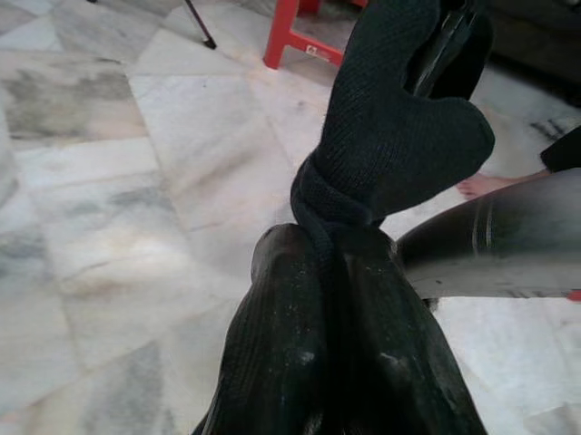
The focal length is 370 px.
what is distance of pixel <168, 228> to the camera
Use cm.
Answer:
It's roughly 84.2 cm from the lens.
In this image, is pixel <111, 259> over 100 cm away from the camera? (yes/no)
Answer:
no
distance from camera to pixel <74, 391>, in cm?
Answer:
Somewhere near 66.7 cm.
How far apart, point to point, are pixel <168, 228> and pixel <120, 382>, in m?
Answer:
Around 0.328 m.
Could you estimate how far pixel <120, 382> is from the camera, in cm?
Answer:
I'd estimate 68.5 cm.
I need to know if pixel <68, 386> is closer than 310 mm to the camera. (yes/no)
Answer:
no
